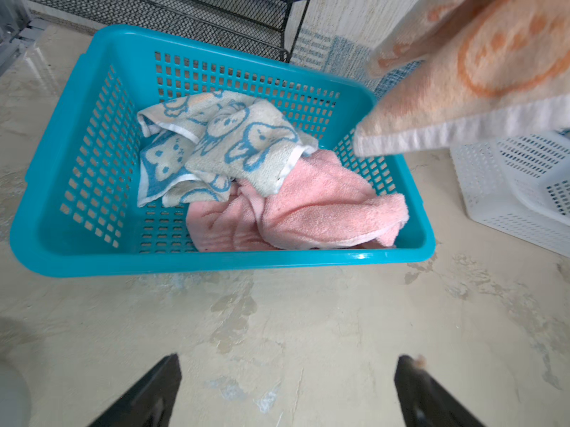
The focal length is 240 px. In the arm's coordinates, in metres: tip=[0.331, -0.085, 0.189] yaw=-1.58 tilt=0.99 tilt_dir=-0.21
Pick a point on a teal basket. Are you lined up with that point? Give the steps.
Teal basket: pixel (82, 232)
Where the gripper would land if lowered vertically: (233, 344)
Gap right in the image ≈ -0.135 m
Gap up in the image ≈ 0.076 m
Image right, in the arm's axes = (cos(yaw), sin(yaw)) = (cos(-1.58), sin(-1.58)) = (-0.009, -1.000)
Image up, in the arm's axes = (-sin(yaw), cos(yaw)) = (1.000, -0.009)
Move = gap right × image right + gap up × image up = -0.135 × (-0.009, -1.000) + 0.076 × (1.000, -0.009) = (0.077, 0.134) m
New position = tip + move = (0.331, -0.085) + (0.077, 0.134) = (0.408, 0.049) m
Length of the move = √(0.077² + 0.134²) = 0.155 m
Lined up (within 0.02 m)? 0.155 ≥ 0.02, so no
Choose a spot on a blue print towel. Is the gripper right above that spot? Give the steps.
Blue print towel: pixel (227, 137)
Where the gripper would land if lowered vertically: (233, 344)
Gap right in the image ≈ -0.033 m
Gap up in the image ≈ 0.155 m
Image right, in the arm's axes = (cos(yaw), sin(yaw)) = (cos(-1.58), sin(-1.58)) = (-0.009, -1.000)
Image up, in the arm's axes = (-sin(yaw), cos(yaw)) = (1.000, -0.009)
Move = gap right × image right + gap up × image up = -0.033 × (-0.009, -1.000) + 0.155 × (1.000, -0.009) = (0.155, 0.032) m
New position = tip + move = (0.331, -0.085) + (0.155, 0.032) = (0.486, -0.053) m
Length of the move = √(0.155² + 0.032²) = 0.158 m
Lined up (within 0.02 m)? 0.158 ≥ 0.02, so no
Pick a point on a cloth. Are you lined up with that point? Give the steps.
Cloth: pixel (326, 211)
Where the gripper would land if lowered vertically: (233, 344)
Gap right in the image ≈ 0.075 m
Gap up in the image ≈ 0.115 m
Image right, in the arm's axes = (cos(yaw), sin(yaw)) = (cos(-1.58), sin(-1.58)) = (-0.009, -1.000)
Image up, in the arm's axes = (-sin(yaw), cos(yaw)) = (1.000, -0.009)
Move = gap right × image right + gap up × image up = 0.075 × (-0.009, -1.000) + 0.115 × (1.000, -0.009) = (0.114, -0.076) m
New position = tip + move = (0.331, -0.085) + (0.114, -0.076) = (0.445, -0.161) m
Length of the move = √(0.114² + (-0.076)²) = 0.137 m
Lined up (within 0.02 m)? 0.137 ≥ 0.02, so no
